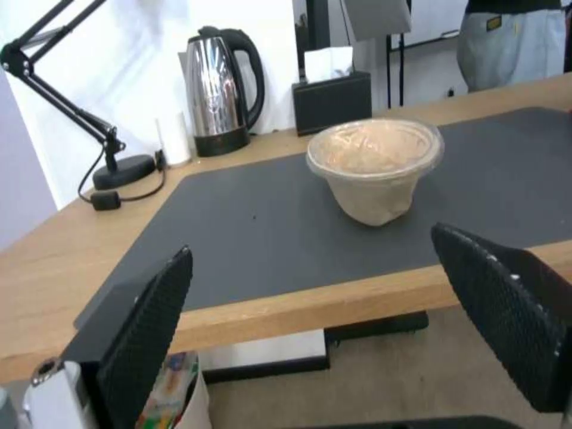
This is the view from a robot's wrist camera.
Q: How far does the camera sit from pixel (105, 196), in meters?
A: 0.518m
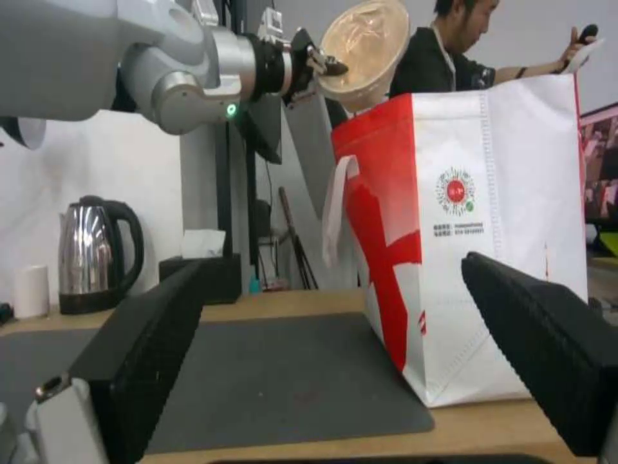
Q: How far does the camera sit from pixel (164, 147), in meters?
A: 0.911m
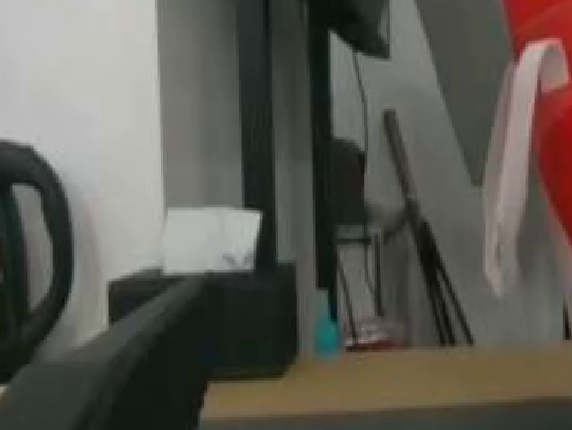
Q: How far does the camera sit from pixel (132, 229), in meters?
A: 1.001m
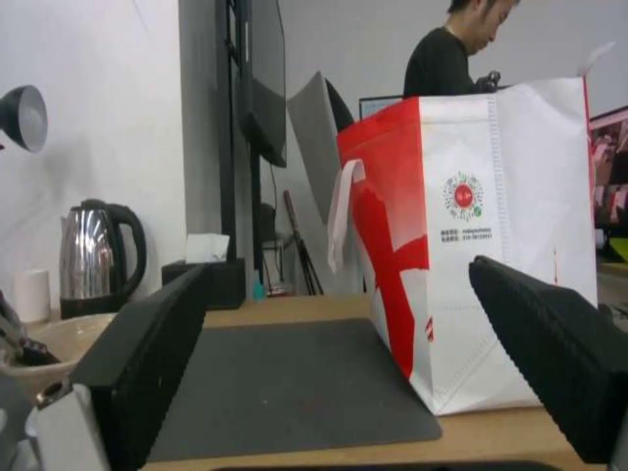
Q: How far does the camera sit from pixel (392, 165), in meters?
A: 0.381m
